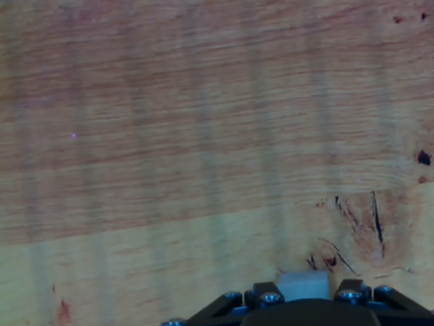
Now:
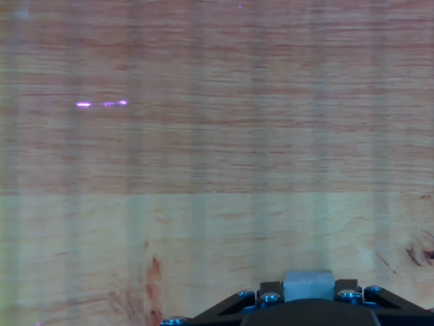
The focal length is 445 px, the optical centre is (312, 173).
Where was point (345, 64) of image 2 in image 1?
[223, 84]
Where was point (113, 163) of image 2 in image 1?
[11, 214]
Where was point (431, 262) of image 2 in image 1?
[332, 268]
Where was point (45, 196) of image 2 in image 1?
out of view
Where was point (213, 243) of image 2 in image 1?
[116, 279]
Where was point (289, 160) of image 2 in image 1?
[180, 186]
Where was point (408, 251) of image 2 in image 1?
[309, 261]
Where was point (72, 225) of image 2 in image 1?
out of view
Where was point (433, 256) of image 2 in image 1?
[333, 262]
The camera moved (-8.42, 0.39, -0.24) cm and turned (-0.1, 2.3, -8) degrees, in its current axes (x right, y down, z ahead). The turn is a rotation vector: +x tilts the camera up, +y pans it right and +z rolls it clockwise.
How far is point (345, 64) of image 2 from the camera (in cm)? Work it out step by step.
Match in image 1: (223, 84)
Lens distortion: small
Corrected for the turn = (223, 84) rotated by (0.1, -2.3, 8) degrees = (218, 70)
Shift in x = 218 − 345 = -127 px
Pixels from centre = 218 − 312 = -94 px
Depth = (focal length × move right − pixels from centre × move ahead) / shift = (445 × (-8.42) − (-94) × (-0.24)) / (-127) = (-3746.9 − 22.56) / (-127) = -3769.46 / (-127) = 29.7 cm
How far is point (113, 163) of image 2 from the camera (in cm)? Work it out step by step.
Match in image 1: (11, 214)
Lens distortion: small
Corrected for the turn = (11, 214) rotated by (0.1, -2.3, 8) degrees = (-19, 170)
Shift in x = -19 − 113 = -132 px
Pixels from centre = -19 − 312 = -331 px
Depth = (focal length × move right − pixels from centre × move ahead) / shift = (445 × (-8.42) − (-331) × (-0.24)) / (-132) = (-3746.9 − 79.44) / (-132) = -3826.34 / (-132) = 29.0 cm
